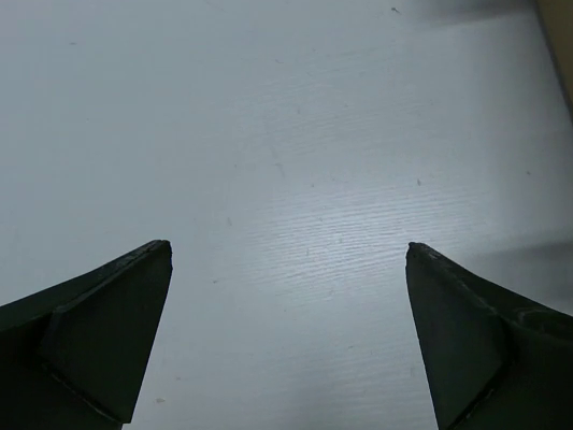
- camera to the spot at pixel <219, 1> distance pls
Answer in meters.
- 0.436 meters.
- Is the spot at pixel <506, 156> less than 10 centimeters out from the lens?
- No.
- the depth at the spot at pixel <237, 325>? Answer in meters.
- 0.346 meters.
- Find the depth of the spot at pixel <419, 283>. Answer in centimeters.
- 13.0 centimeters.
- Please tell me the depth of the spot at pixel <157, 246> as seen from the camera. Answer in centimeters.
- 14.0 centimeters.
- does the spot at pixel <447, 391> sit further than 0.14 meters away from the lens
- No.
